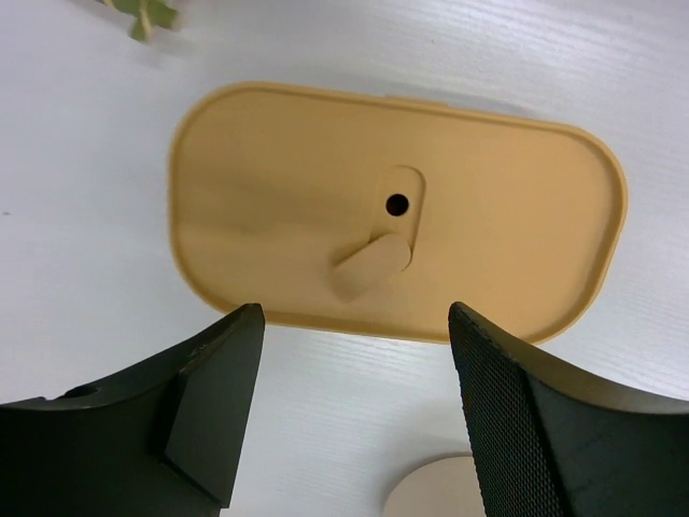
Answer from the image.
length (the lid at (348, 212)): 19.0 centimeters
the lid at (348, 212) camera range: 18.0 centimeters
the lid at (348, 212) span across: 10.4 centimeters
